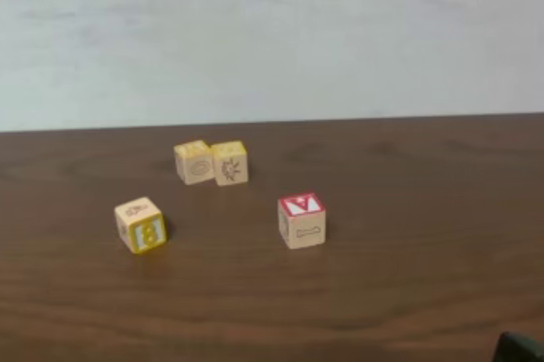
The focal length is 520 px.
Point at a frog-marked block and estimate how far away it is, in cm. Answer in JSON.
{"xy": [137, 216], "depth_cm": 39.6}
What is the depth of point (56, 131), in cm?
63.6
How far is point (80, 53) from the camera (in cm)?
58.1
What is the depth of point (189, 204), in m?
0.465
